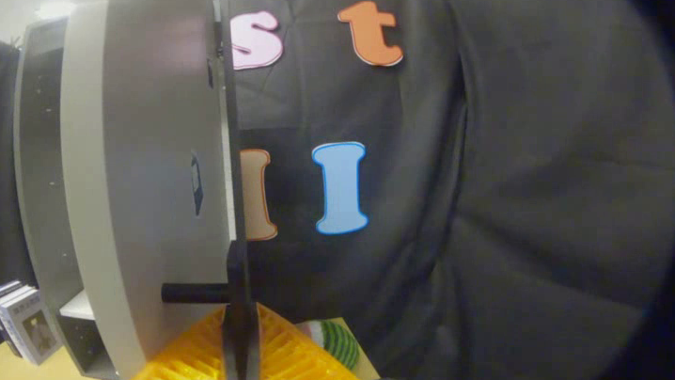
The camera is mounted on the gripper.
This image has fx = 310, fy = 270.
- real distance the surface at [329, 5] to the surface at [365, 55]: 250 millimeters
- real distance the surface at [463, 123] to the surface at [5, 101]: 1594 millimeters
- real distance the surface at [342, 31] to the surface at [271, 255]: 884 millimeters
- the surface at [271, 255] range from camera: 980 millimeters
